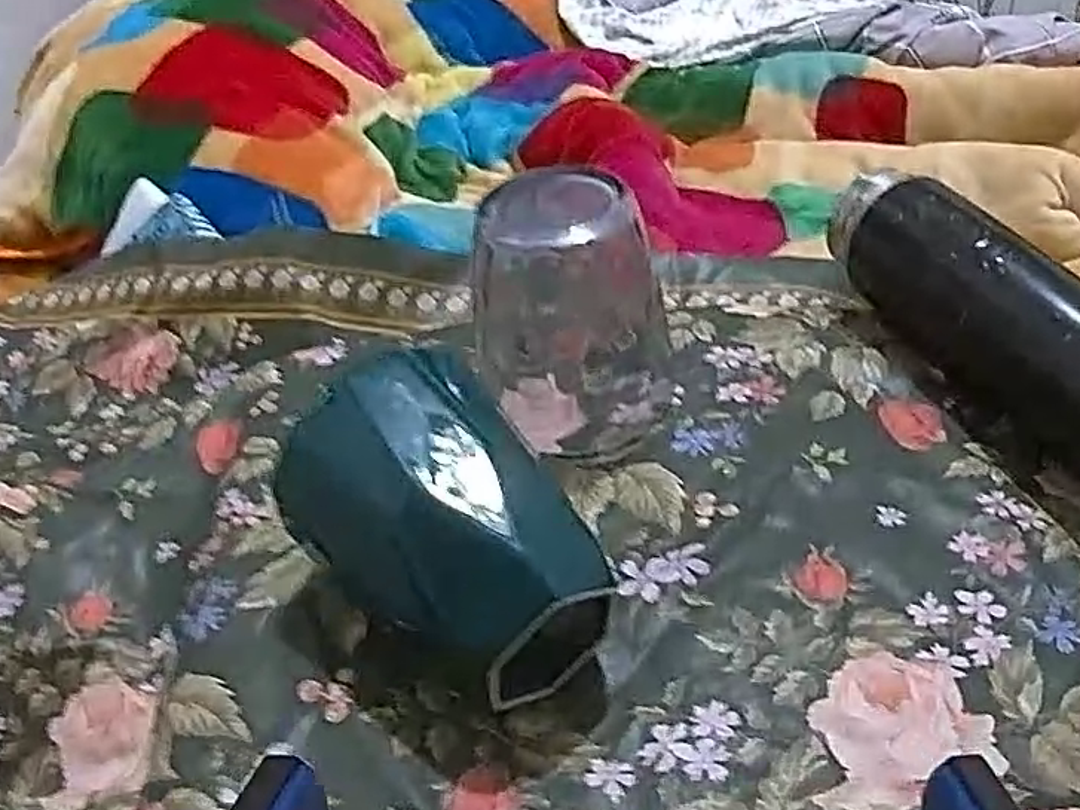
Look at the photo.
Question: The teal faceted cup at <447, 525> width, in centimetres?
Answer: 6 cm

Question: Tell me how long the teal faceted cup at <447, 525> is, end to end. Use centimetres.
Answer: 11 cm

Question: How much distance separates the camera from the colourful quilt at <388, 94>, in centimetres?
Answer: 72 cm

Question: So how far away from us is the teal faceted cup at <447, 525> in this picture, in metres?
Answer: 0.22 m

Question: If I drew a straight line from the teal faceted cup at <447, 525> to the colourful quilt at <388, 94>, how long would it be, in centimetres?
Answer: 65 cm

